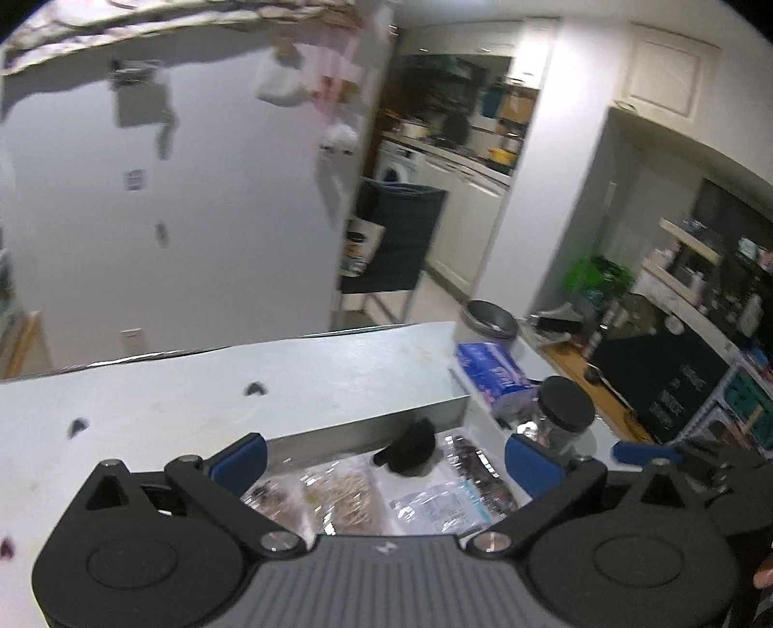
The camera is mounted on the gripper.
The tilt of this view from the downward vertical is 59°.
